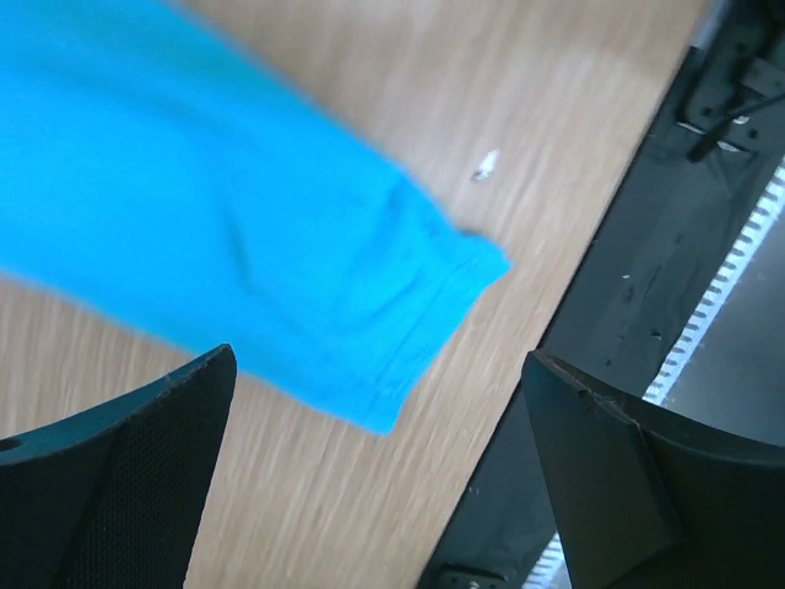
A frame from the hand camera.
The cloth located at (180, 195) lands on which side, right or left, if the image is flipped side-to-side? Answer: right
Would pulling the cloth located at (180, 195) to the right bring it closer to the centre of the photo? Answer: yes
